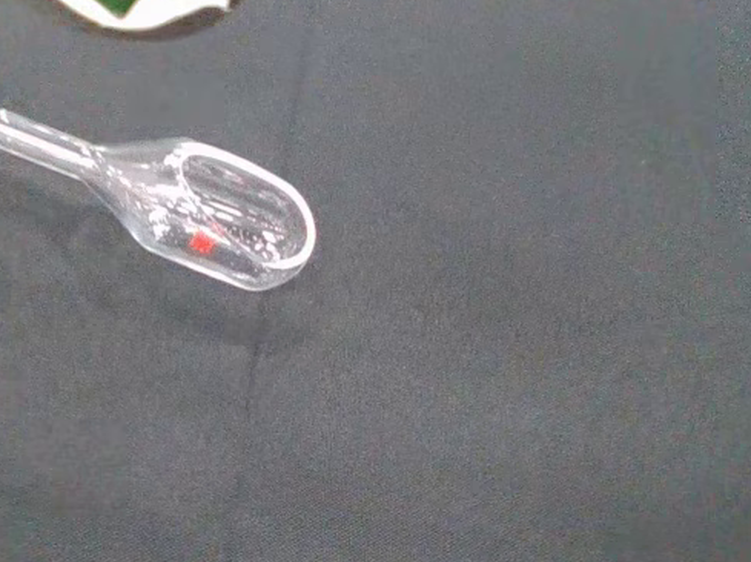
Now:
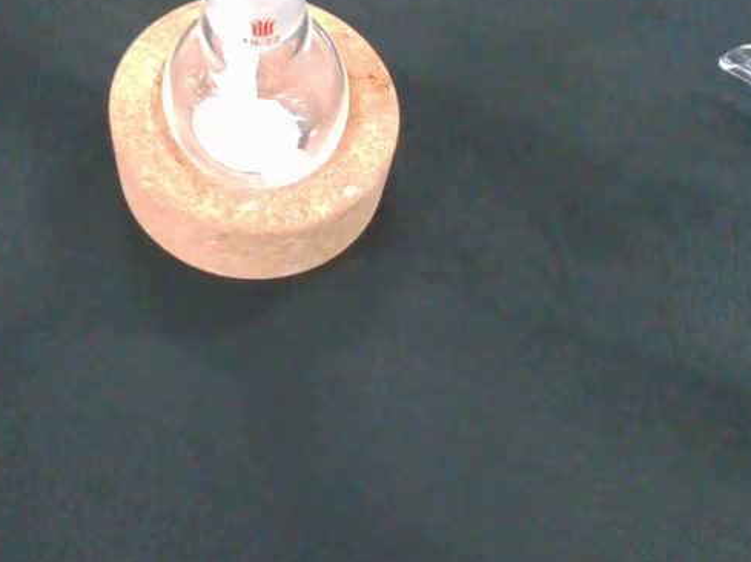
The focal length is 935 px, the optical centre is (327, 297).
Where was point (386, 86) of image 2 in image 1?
out of view
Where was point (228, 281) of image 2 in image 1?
out of view
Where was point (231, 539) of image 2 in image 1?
out of view
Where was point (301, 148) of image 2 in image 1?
out of view
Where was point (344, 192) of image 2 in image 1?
out of view
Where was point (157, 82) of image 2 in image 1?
out of view
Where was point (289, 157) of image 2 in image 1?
out of view
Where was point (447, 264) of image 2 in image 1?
out of view
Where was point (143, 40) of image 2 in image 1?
out of view
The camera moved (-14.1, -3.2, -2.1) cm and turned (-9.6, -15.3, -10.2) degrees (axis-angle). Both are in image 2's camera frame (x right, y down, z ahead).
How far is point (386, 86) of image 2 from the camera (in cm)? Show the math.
Match in image 1: out of view, so can't triangulate
Depth by eye ≈ 26.4 cm
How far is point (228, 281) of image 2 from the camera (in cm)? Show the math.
Match in image 1: out of view, so can't triangulate
Depth by eye ≈ 26.5 cm
